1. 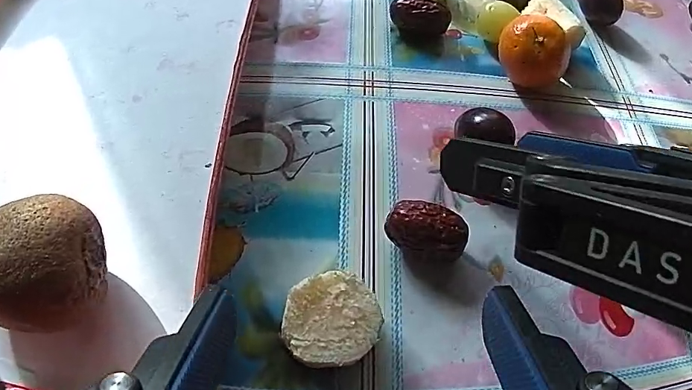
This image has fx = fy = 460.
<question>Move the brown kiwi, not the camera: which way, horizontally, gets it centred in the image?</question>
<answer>Right.</answer>
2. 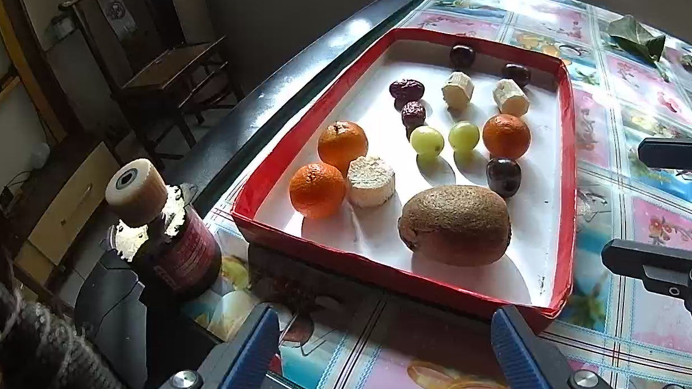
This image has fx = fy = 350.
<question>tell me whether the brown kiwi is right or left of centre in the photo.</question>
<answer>Right.</answer>
